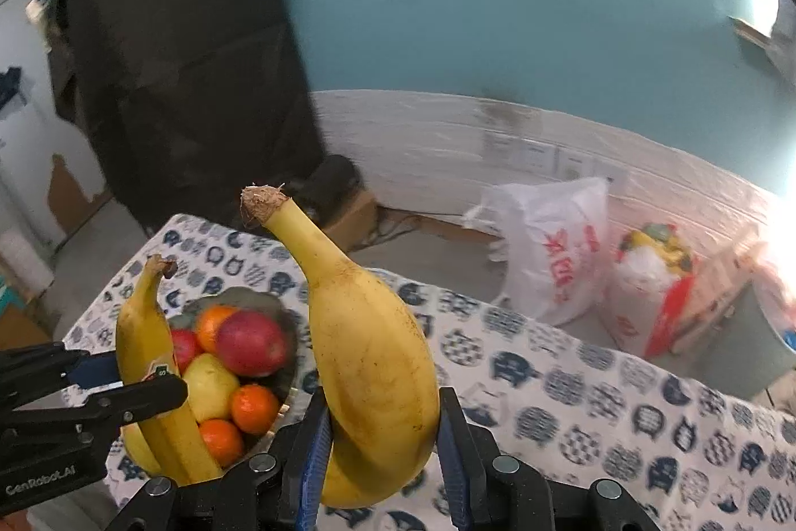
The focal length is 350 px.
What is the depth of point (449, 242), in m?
0.986
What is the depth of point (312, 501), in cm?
7.7
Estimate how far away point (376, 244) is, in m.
1.035
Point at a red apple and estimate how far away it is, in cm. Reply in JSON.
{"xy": [251, 346], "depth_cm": 32.9}
